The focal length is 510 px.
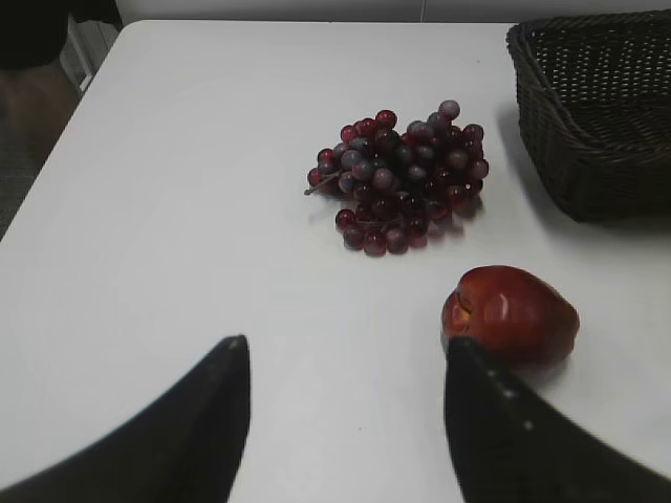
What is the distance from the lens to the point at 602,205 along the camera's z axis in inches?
17.03

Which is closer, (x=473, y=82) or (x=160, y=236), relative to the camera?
(x=160, y=236)

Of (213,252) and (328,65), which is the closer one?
(213,252)

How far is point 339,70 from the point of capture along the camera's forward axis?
1.996 ft

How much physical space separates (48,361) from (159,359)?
8.0cm

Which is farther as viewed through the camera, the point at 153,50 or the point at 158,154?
the point at 153,50

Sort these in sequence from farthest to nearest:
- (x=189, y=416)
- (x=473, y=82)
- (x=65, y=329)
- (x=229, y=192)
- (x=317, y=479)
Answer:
1. (x=473, y=82)
2. (x=229, y=192)
3. (x=65, y=329)
4. (x=317, y=479)
5. (x=189, y=416)

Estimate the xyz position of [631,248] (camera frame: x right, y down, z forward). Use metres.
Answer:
(0.246, 0.010, 0.435)

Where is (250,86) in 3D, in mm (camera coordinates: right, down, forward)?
(-102, -173, 591)

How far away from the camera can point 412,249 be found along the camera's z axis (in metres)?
0.438

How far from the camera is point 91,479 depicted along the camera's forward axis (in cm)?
6.5

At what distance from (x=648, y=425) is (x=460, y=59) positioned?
0.441 metres

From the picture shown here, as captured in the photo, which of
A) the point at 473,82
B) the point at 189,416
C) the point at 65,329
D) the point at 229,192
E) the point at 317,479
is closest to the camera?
the point at 189,416

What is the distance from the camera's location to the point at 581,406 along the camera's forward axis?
0.353m

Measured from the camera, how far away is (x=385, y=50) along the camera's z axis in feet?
2.082

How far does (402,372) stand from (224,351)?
0.284 metres

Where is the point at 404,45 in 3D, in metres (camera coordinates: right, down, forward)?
(0.081, -0.238, 0.641)

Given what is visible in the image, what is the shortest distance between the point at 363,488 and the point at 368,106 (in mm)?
387

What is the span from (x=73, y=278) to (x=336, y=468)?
261mm

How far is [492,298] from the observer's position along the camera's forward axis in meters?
0.326

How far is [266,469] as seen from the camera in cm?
32.8

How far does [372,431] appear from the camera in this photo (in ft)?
1.123

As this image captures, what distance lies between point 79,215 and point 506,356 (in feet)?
1.250
